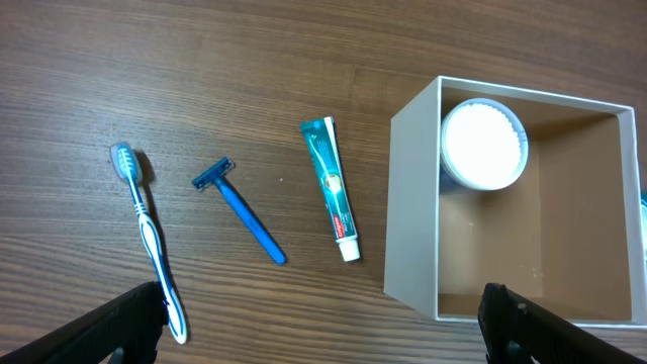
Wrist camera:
[request] The blue razor seen at [238, 208] — depth?
[reply] 30.2 centimeters
[request] How far does the camera sit from the toothpaste tube seen at [332, 188]?
[reply] 31.7 centimeters
[request] Which is farther out, the point at [454, 72] or the toothbrush seen at [147, 238]?
[reply] The point at [454, 72]
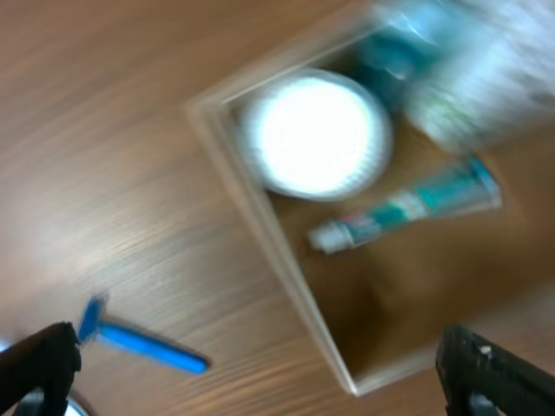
[request] The slim blue plastic razor seen at [139, 342] — depth?
[reply] 29.9 centimeters
[request] How far does the camera sit from the point at [510, 370]?
[reply] 7.1 centimeters
[request] Which is farther out, the point at [513, 88] or the point at [227, 372]?
[reply] The point at [227, 372]
